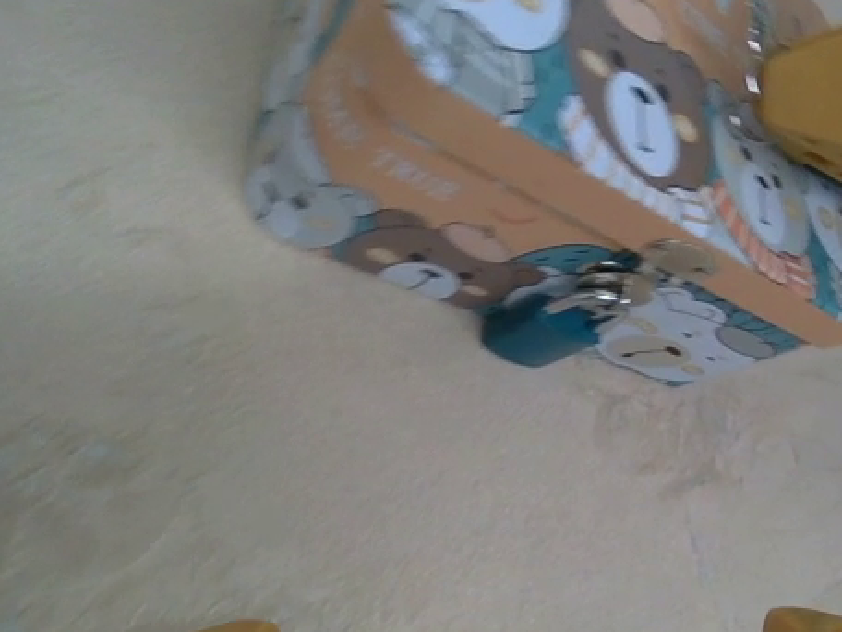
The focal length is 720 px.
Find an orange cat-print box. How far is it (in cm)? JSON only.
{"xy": [499, 119], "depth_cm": 13.0}
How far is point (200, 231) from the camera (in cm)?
16.5
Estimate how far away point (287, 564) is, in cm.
15.8
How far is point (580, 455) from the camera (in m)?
0.224
